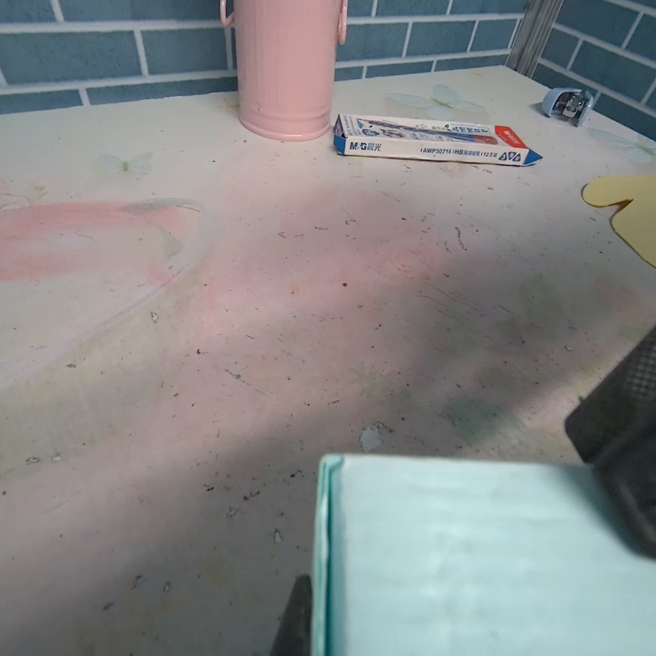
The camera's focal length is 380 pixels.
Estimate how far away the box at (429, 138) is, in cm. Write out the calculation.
Real size ≈ 19.0 cm
Opposite edges: (334, 133), (525, 145)
Size in the image = √((525 − 334)² + (145 − 133)²) = 191 px
Depth = focal length × real size / size in the image = 380 × 19.0 / 191 = 37.8 cm
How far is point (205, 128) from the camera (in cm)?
36.4
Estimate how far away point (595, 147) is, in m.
0.438
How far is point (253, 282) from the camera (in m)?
0.245
